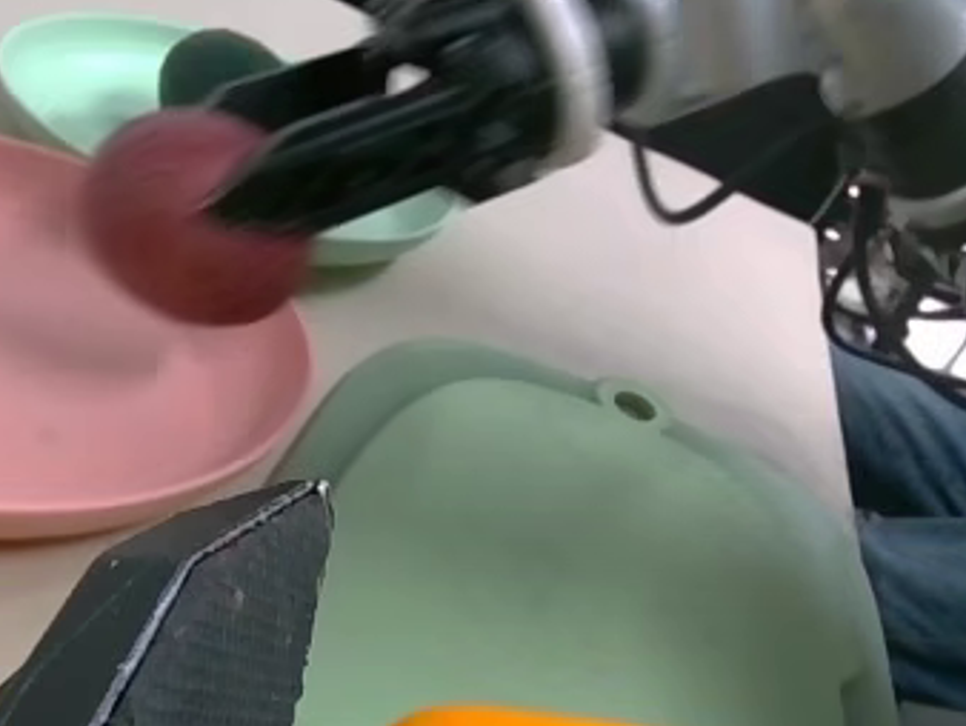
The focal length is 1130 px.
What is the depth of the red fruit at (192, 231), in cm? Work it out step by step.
Actual size ≈ 6.0 cm
Endpoints: (146, 117), (229, 323)
Size in the image = √((229 - 146)² + (323 - 117)²) = 222 px
Depth = focal length × actual size / size in the image = 1130 × 6.0 / 222 = 30.5 cm
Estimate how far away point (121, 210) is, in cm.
30.0
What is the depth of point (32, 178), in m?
0.385
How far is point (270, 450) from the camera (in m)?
0.318
